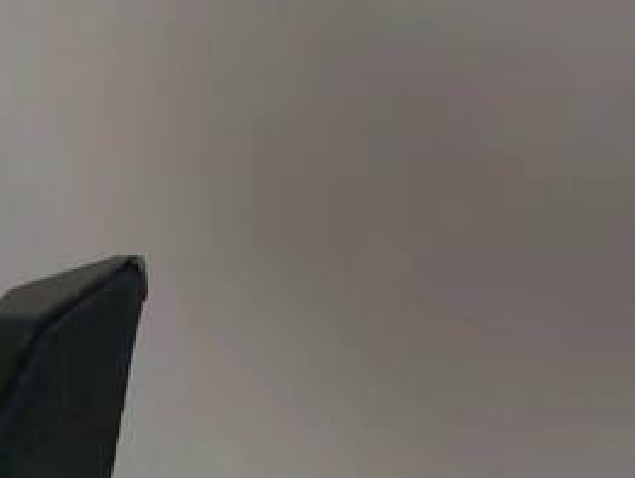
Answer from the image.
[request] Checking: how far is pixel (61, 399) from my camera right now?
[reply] About 7.8 centimeters.
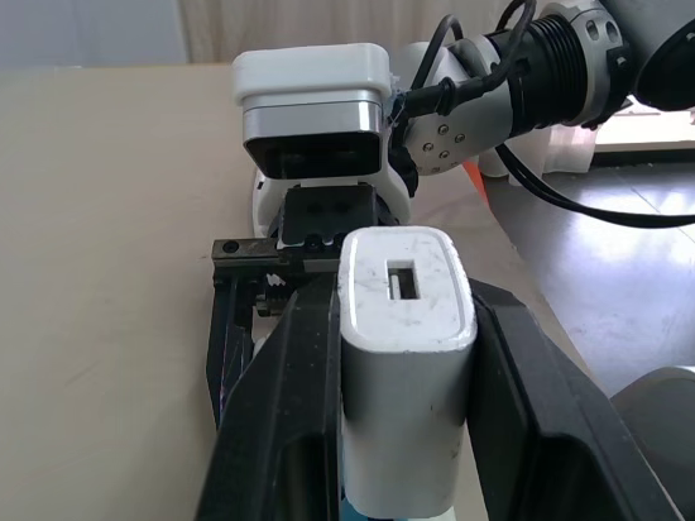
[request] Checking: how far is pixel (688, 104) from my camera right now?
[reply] About 25.6 centimeters.
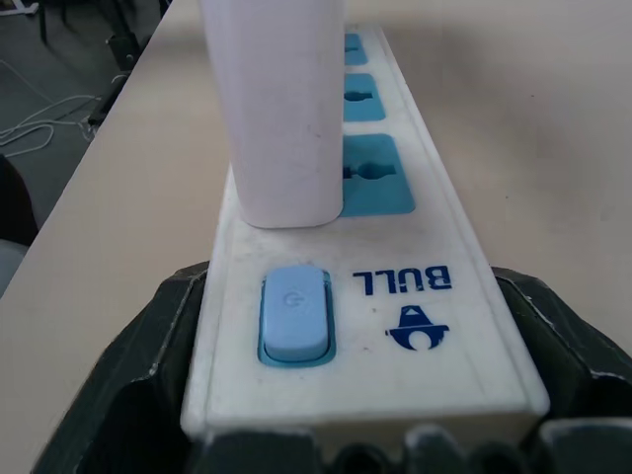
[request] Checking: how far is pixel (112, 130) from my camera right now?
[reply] About 18.9 centimeters.
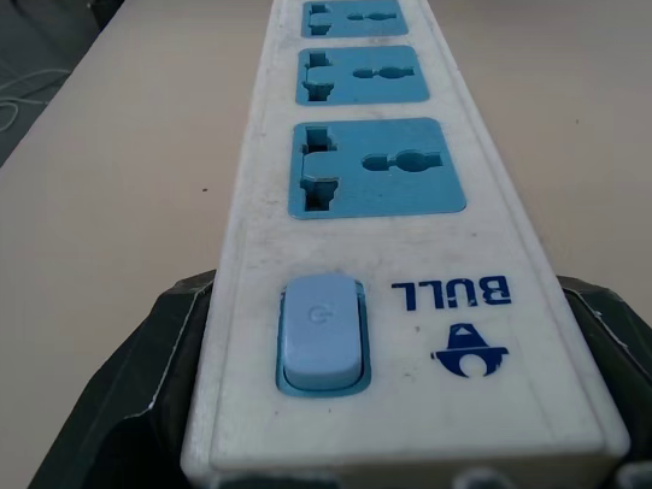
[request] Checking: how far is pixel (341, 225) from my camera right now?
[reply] About 8.3 centimeters.
